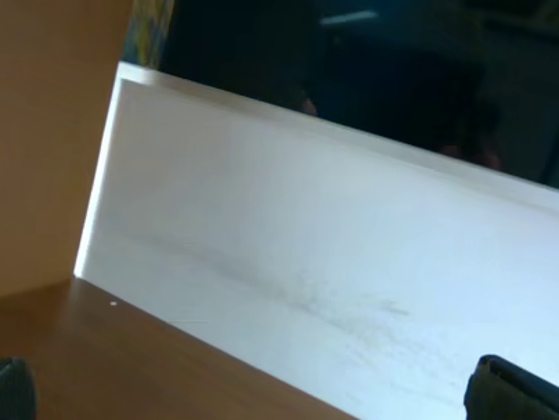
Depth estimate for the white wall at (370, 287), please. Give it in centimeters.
About 63.2 cm
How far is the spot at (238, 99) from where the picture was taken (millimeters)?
About 681 mm
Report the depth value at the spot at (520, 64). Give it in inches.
About 24.7 in
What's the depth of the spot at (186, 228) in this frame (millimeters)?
About 719 mm
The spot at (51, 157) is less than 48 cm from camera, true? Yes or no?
No
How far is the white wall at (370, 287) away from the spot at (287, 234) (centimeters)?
About 14.0 cm
